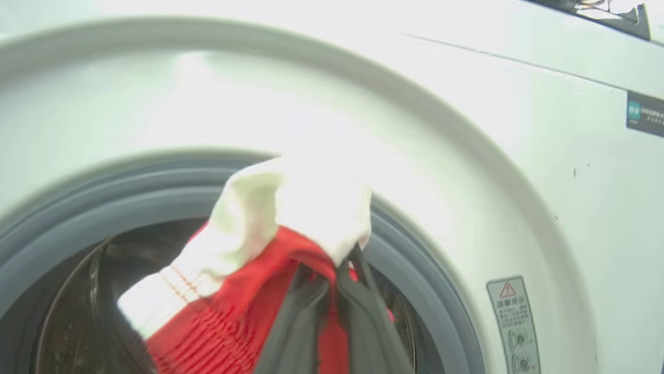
camera-to-warning sticker at (515, 334) distance: 19 cm
camera-to-gasket at (429, 280) distance: 18 cm
camera-to-point at (493, 287) distance: 19 cm
